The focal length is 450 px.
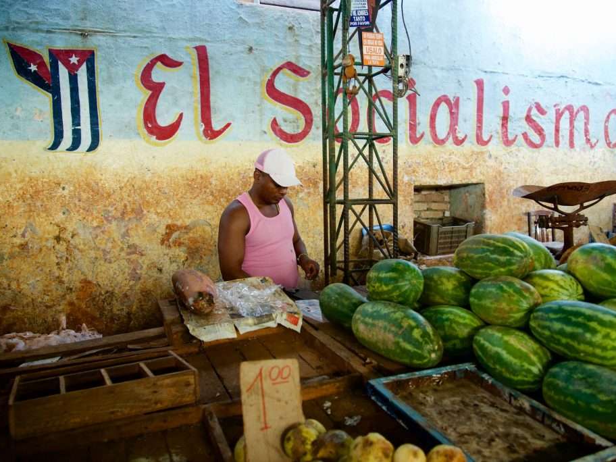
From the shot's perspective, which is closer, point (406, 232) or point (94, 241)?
point (94, 241)

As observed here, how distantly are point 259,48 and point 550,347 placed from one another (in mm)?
5133

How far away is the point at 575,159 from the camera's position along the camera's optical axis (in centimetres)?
775

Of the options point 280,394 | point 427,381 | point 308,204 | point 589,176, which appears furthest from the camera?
point 589,176

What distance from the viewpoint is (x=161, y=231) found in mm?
5380

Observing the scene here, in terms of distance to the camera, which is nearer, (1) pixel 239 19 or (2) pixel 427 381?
(2) pixel 427 381

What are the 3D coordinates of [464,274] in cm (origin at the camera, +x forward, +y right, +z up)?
(197, 69, -19)

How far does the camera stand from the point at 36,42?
4781 mm

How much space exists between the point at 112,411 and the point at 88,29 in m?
4.83

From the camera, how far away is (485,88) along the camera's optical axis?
6958 mm

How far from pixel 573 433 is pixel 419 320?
604mm

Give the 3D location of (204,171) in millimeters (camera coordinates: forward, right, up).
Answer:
(5493, -1249, 726)

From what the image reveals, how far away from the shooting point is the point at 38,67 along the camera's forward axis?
189 inches

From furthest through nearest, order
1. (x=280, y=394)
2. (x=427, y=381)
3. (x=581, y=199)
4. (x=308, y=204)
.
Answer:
1. (x=308, y=204)
2. (x=581, y=199)
3. (x=427, y=381)
4. (x=280, y=394)

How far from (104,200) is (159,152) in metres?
0.82

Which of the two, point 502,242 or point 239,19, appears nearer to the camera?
point 502,242

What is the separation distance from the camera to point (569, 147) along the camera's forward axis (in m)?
7.67

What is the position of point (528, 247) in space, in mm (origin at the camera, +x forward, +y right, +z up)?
(1933, 959, -72)

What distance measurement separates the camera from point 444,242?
6756 millimetres

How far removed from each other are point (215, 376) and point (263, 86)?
4.61 m

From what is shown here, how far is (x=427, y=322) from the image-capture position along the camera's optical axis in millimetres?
1725

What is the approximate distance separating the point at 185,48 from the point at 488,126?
4632 mm

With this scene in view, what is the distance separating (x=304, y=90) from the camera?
233 inches
